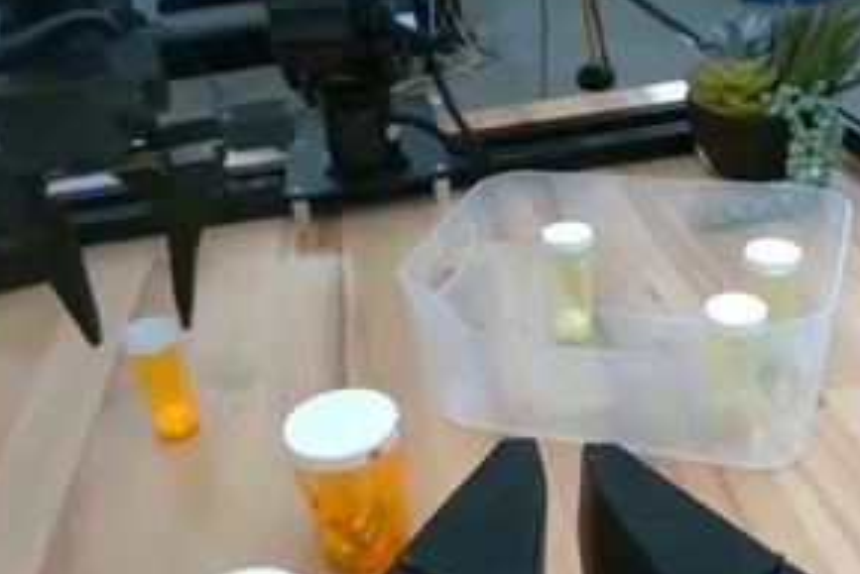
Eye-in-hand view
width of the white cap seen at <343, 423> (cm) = 4.3
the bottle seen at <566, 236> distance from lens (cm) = 50.0
